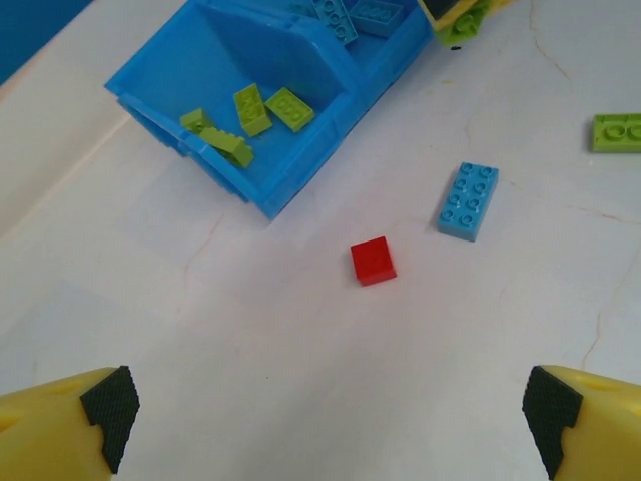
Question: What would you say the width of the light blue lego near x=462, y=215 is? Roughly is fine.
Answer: 0.03 m

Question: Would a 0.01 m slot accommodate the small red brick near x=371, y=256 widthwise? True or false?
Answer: false

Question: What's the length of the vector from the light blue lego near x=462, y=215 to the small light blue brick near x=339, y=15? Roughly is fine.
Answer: 0.30 m

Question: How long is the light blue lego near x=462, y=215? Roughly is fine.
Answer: 0.07 m

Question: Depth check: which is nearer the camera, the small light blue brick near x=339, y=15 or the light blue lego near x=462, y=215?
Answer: the light blue lego

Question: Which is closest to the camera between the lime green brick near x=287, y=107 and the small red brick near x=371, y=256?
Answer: the small red brick

